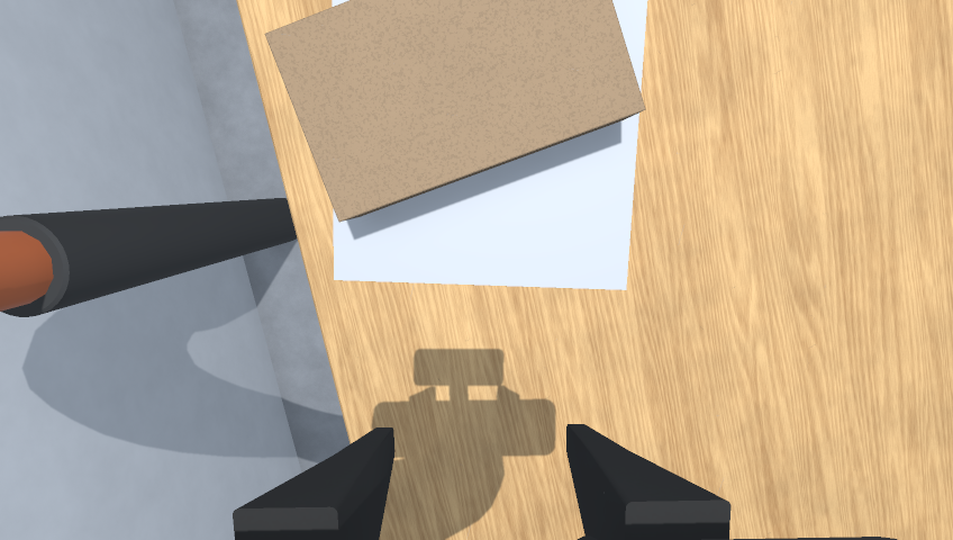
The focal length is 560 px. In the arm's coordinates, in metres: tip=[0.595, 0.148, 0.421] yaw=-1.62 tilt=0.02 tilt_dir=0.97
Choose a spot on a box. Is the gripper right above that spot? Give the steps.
Box: at (447, 88)
Spot straight below the gripper: (483, 265)
Gap right in the image: about -0.024 m
Gap up in the image: about 0.141 m
Image right, in the arm's axes = (cos(yaw), sin(yaw)) = (cos(-1.62), sin(-1.62)) = (-0.049, -0.999)
Image up, in the arm's axes = (-sin(yaw), cos(yaw)) = (0.999, -0.049)
Move = gap right * image right + gap up * image up = -0.024 * (-0.049, -0.999) + 0.141 * (0.999, -0.049) = (0.142, 0.017) m
New position = tip + move = (0.595, 0.148) + (0.142, 0.017) = (0.737, 0.165) m
Distance to move = sqrt(0.142^2 + 0.017^2) = 0.143 m
Lined up (within 0.02 m)? 0.143 >= 0.02, so no
